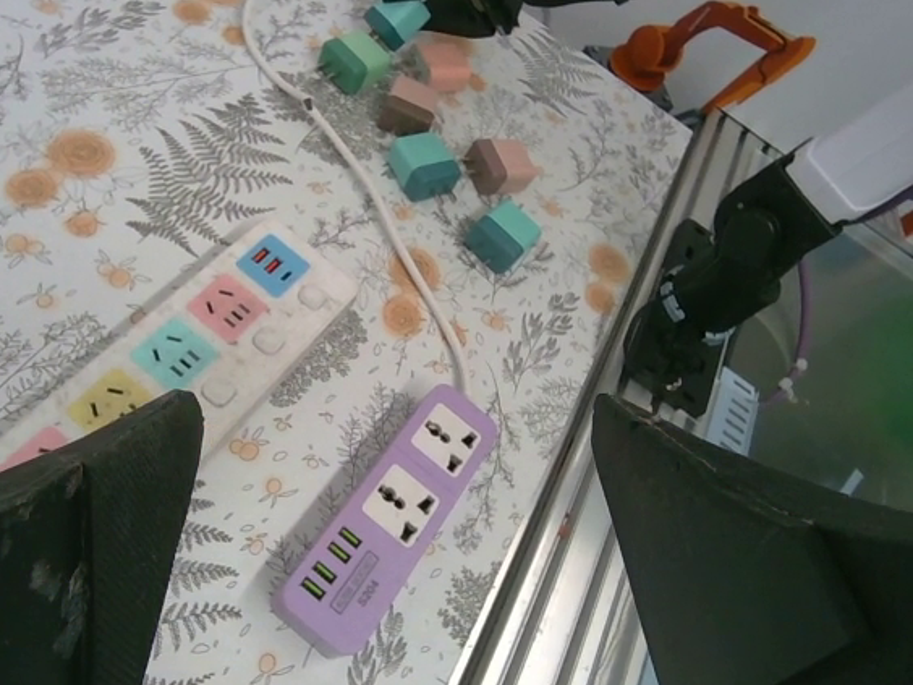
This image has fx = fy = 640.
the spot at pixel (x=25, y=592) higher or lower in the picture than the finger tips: Lower
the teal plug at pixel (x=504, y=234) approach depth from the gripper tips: 10.8 inches
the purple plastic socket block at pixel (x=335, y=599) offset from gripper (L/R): Left: 1.1 inches
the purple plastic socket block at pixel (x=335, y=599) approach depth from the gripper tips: 0.6 inches
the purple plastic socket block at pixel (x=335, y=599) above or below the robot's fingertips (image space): Below
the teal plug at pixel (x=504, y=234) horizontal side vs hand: Right
